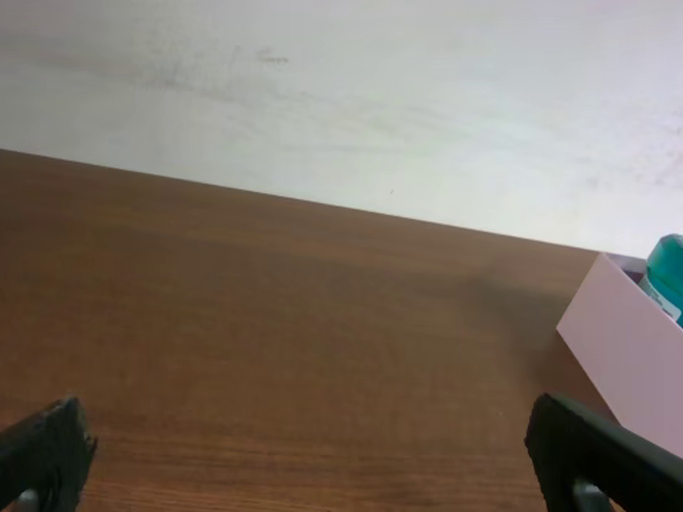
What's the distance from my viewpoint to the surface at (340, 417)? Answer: Estimated at 31.8 centimeters.
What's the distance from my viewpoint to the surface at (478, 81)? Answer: Estimated at 57.0 centimeters.
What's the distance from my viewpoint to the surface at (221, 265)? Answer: Estimated at 44.7 centimeters.
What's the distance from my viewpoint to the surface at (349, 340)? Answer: Estimated at 39.1 centimeters.
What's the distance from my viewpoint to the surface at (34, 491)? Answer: Estimated at 7.6 centimeters.
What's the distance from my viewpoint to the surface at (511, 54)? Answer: Estimated at 55.7 centimeters.
